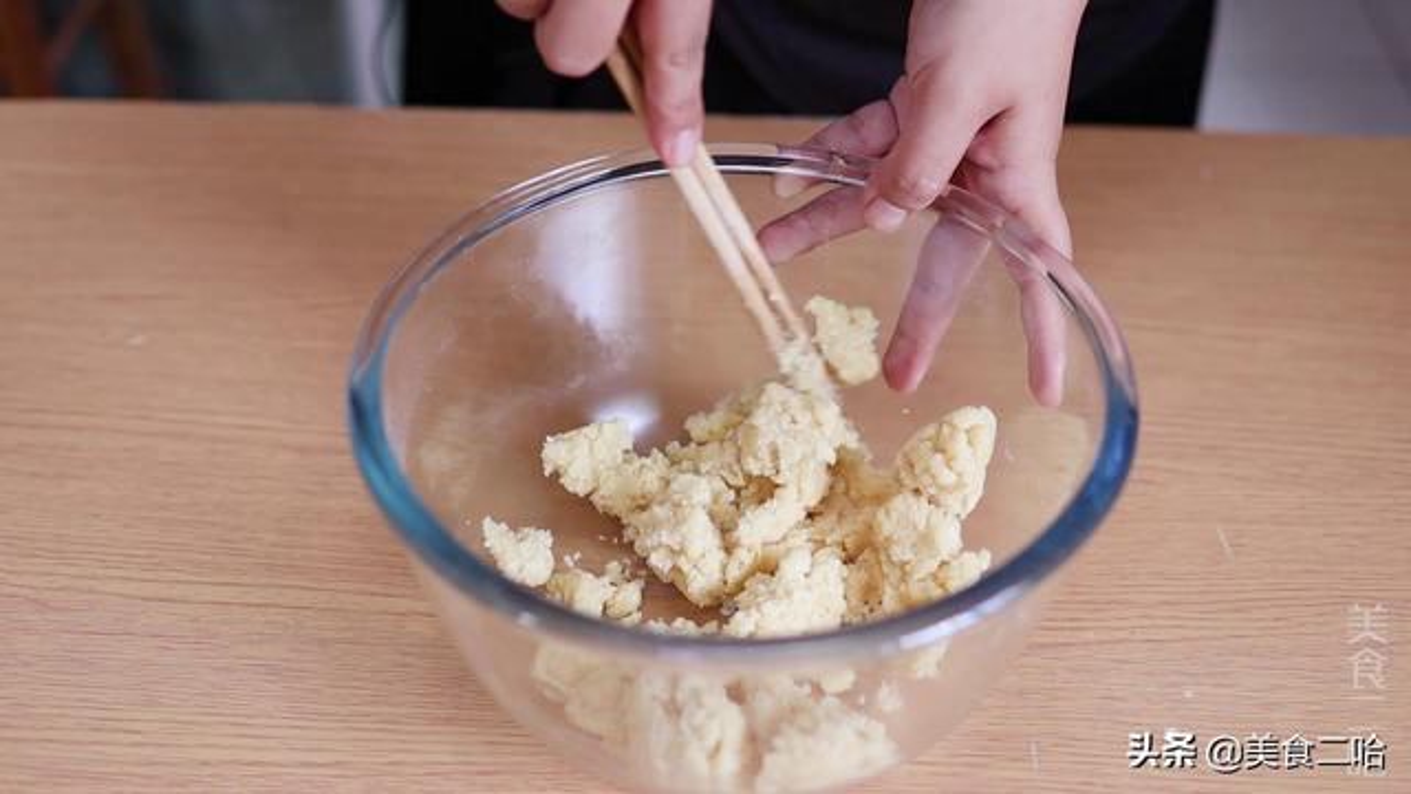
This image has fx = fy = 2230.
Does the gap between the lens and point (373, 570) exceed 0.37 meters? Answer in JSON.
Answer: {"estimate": true}
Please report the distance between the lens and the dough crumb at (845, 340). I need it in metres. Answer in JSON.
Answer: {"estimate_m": 0.767}
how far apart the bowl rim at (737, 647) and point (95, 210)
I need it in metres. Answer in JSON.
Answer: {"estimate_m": 0.395}
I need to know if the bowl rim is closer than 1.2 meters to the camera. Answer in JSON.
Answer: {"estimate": true}
